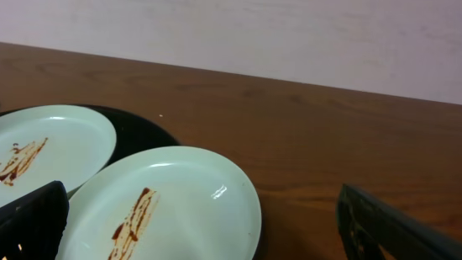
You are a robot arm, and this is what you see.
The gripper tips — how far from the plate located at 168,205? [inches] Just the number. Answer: 7.5
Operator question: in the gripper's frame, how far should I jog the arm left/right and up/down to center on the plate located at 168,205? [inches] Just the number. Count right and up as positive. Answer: (-1.2, -5.1)
